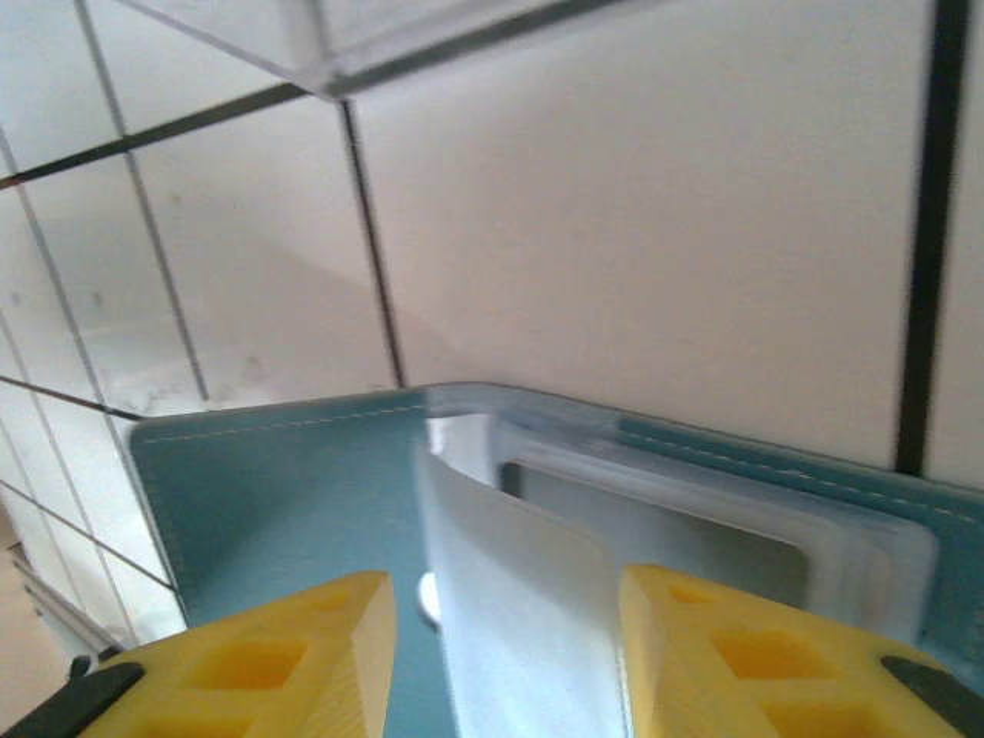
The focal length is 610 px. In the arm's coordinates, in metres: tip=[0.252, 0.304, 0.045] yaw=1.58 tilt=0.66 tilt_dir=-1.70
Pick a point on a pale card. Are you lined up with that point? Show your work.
Pale card: pixel (515, 546)
Going straight down, the gripper lands at: (548, 558)
Error right in the picture ≈ -0.007 m
Error up in the picture ≈ 0.000 m
Picture right, in the arm's axes = (cos(yaw), sin(yaw)) = (cos(1.58), sin(1.58)) = (-0.009, 1.000)
Picture up, in the arm's axes = (-sin(yaw), cos(yaw)) = (-1.000, -0.009)
Move = error right * picture right + error up * picture up = -0.007 * (-0.009, 1.000) + 0.000 * (-1.000, -0.009) = (0.000, -0.007) m
Goal = tip + move = (0.252, 0.304) + (0.000, -0.007) = (0.252, 0.297) m
Length of the move = sqrt(0.000^2 + (-0.007)^2) = 0.007 m
Lined up (within 0.02 m)? 0.007 < 0.02, so yes
